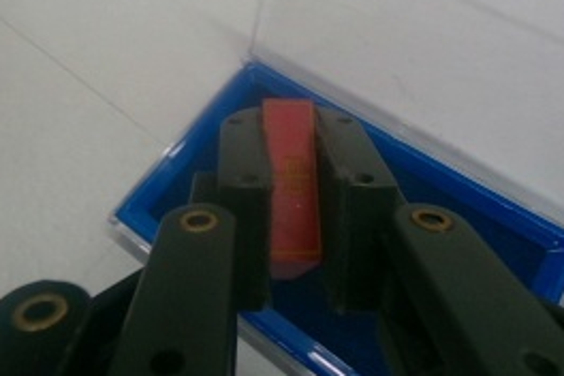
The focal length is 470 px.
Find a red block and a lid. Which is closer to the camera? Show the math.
Red block: at (287, 114), depth ≈ 10.6 cm
Lid: at (490, 22), depth ≈ 21.5 cm
Depths: 10.6 < 21.5
Closer: red block
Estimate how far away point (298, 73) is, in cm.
20.8
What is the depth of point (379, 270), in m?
0.077
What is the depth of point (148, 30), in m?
0.227
